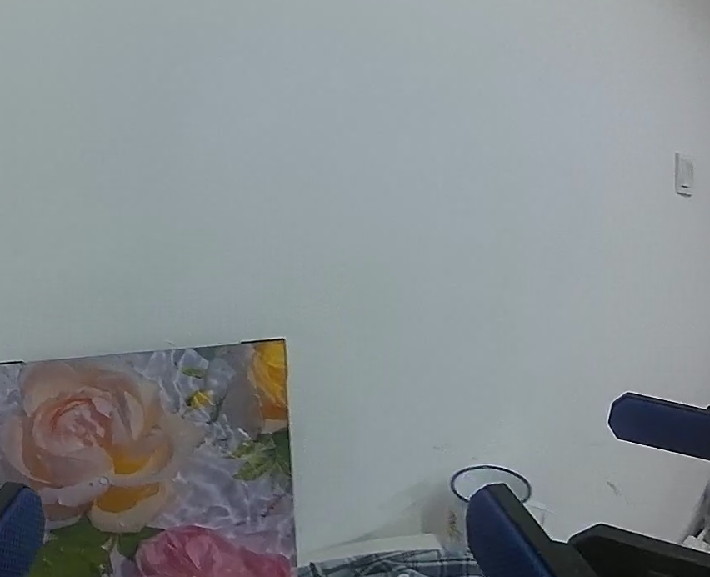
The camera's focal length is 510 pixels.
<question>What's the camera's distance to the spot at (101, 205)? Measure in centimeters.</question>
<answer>about 42.7 cm</answer>
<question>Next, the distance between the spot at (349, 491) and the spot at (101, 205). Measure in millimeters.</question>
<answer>about 441 mm</answer>
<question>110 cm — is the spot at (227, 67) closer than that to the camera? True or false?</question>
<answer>true</answer>
